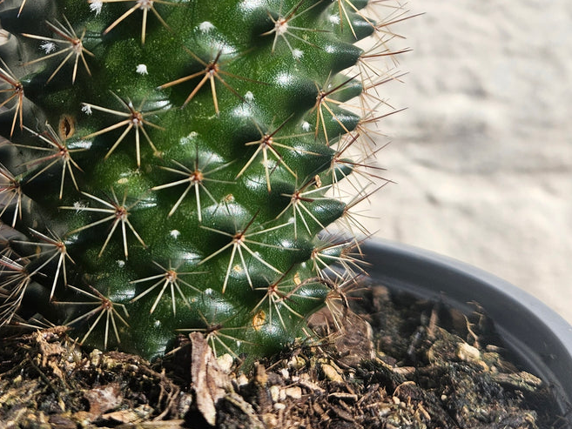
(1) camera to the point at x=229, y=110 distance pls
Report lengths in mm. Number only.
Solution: 176
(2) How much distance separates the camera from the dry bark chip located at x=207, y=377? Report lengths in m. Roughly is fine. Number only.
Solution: 0.18
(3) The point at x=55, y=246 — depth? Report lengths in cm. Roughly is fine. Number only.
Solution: 18
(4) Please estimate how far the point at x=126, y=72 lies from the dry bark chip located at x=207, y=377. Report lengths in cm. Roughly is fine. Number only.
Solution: 4
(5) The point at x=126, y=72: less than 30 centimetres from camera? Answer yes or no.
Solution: yes
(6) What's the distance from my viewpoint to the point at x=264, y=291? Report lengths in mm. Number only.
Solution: 182
